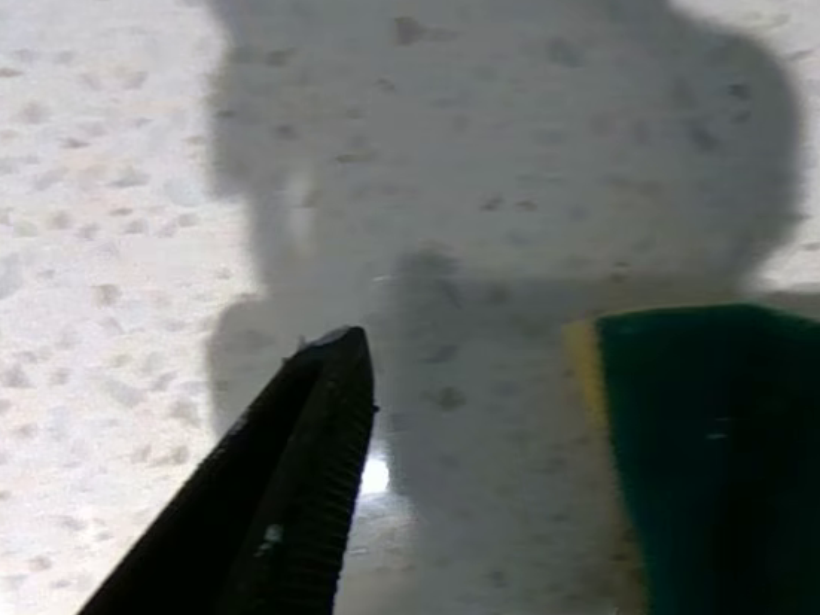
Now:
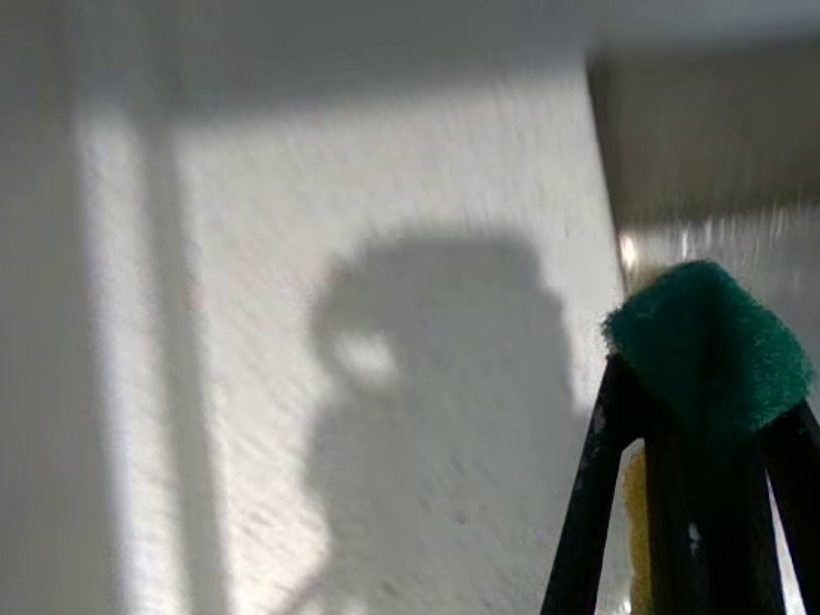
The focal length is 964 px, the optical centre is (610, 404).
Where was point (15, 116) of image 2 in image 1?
out of view
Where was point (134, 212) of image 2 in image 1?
out of view
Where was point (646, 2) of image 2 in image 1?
out of view
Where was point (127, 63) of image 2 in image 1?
out of view
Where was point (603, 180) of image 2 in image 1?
out of view
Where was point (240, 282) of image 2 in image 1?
out of view
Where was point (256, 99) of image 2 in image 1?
out of view
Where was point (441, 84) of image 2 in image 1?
out of view
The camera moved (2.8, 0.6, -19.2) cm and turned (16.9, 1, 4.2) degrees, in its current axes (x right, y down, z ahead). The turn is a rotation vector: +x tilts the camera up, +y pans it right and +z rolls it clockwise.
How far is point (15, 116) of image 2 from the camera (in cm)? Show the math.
In image 1: out of view, so can't triangulate
Depth ~ 26.7 cm
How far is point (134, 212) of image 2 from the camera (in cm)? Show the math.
In image 1: out of view, so can't triangulate
Depth ~ 31.8 cm
